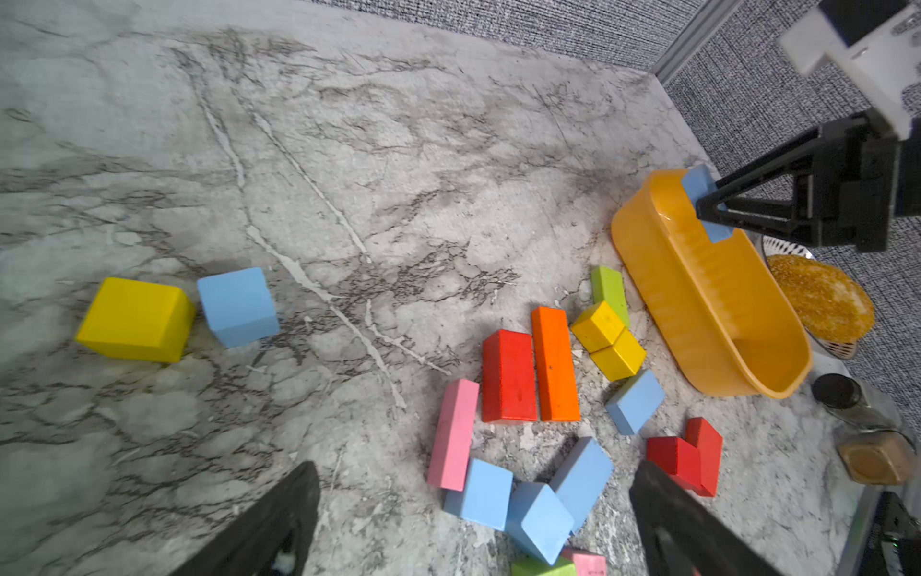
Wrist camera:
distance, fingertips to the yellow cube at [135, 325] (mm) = 168
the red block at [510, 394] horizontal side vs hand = right
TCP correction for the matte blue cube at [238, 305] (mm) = left 122, up 6
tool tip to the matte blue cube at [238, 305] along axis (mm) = 85
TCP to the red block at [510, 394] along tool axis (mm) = 101
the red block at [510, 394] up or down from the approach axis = down
